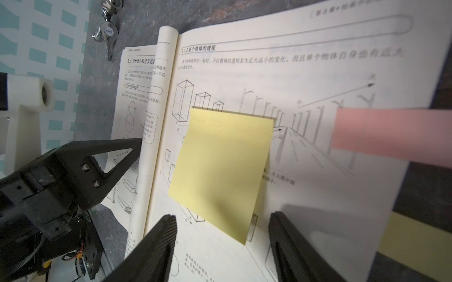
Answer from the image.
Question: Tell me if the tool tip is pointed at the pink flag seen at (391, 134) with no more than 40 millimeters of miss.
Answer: no

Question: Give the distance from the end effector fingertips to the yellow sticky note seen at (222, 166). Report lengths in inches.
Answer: 1.6 inches

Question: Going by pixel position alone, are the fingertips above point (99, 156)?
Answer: no

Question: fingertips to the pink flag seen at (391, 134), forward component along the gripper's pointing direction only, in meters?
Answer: 0.006 meters

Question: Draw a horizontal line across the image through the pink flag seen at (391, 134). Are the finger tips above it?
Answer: no

